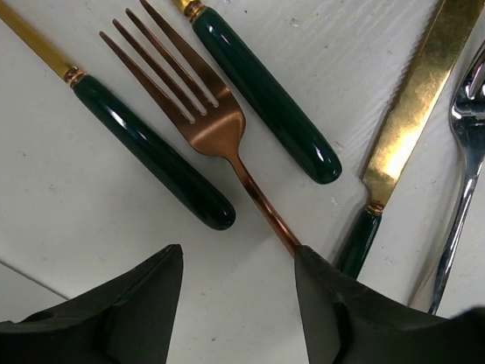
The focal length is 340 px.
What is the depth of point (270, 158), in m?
0.149
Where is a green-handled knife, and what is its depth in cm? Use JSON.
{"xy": [453, 19], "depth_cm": 11.9}
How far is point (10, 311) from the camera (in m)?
0.189
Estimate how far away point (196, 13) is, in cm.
11.7
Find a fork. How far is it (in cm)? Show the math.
Pixel: (213, 127)
Edge pixels: (192, 146), (239, 107)
Size in pixels = √((239 − 192)² + (146 − 107)²) = 61 px
Actual size ≈ 2.5 cm
Depth = focal length × actual size / size in pixels = 340 × 2.5 / 61 = 13.9 cm
